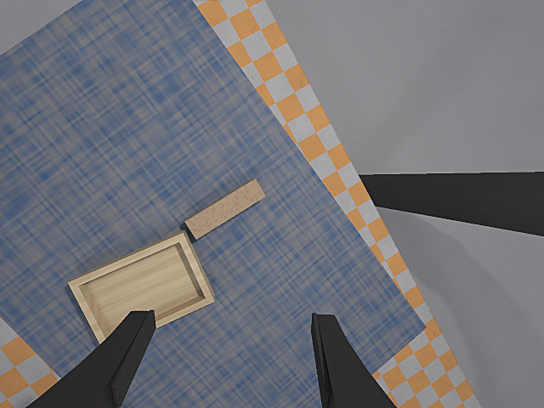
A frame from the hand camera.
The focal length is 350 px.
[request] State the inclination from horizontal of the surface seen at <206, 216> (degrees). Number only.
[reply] 1
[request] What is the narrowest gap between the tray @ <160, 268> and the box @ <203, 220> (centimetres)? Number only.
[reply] 0.7
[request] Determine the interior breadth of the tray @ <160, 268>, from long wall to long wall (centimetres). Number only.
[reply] 6.5
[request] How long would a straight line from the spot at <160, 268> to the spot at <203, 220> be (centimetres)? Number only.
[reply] 7.0
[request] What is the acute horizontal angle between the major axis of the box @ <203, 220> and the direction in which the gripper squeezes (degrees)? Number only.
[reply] 32
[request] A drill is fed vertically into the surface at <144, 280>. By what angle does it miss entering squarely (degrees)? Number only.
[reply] 0
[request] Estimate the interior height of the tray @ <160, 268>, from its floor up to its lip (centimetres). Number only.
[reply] 1.7
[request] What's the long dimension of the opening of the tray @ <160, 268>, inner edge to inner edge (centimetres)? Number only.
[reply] 10.4
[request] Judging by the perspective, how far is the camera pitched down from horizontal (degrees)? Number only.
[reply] 79
